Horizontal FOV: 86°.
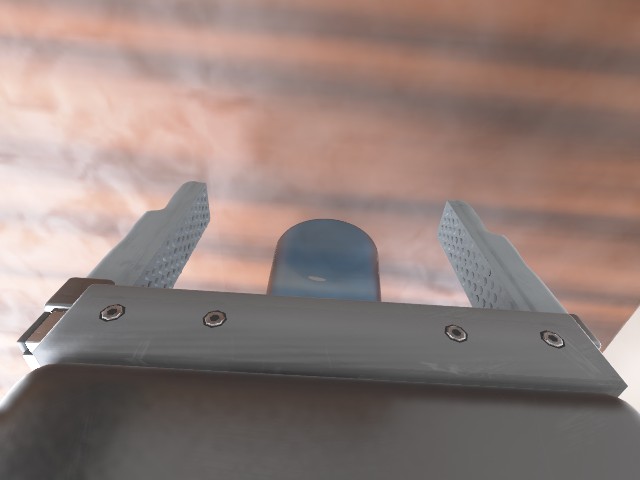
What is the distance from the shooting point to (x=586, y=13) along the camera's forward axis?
0.516 ft

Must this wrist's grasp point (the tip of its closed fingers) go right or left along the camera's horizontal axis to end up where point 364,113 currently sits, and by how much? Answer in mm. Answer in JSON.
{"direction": "right", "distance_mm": 21}

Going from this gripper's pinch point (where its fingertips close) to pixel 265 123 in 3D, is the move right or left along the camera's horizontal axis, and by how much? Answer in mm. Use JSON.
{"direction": "left", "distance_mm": 32}

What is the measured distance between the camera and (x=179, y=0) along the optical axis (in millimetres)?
156

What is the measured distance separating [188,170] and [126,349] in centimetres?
15.6

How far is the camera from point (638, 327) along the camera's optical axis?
52.0 cm

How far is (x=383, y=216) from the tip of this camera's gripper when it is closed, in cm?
6.4

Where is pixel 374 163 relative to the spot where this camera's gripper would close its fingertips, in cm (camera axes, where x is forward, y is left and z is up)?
(3.4, -2.8, 3.0)

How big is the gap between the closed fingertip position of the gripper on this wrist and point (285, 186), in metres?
0.052

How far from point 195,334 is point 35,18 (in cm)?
18.9

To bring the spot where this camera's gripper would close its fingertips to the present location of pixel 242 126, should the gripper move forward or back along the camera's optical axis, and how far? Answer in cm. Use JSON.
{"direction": "forward", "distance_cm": 2.3}

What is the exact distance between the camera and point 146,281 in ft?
0.342

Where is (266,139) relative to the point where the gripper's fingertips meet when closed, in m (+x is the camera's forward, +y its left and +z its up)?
(0.027, 0.033, 0.041)

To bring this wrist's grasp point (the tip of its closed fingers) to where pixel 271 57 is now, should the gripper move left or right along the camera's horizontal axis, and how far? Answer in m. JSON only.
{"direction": "left", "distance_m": 0.027}

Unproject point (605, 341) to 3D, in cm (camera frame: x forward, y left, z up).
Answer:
(27.6, -22.9, -8.2)

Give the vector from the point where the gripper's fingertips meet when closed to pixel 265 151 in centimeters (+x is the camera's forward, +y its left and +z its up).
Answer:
(3.1, 3.4, 3.6)

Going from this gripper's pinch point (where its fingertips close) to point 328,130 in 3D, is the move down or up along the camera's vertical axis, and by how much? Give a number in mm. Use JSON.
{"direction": "up", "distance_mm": 45}

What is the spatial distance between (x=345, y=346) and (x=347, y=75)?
0.485ft

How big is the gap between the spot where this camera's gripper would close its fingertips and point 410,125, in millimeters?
70

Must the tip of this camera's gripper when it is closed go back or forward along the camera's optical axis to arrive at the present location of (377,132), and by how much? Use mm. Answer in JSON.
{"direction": "forward", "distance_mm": 24}
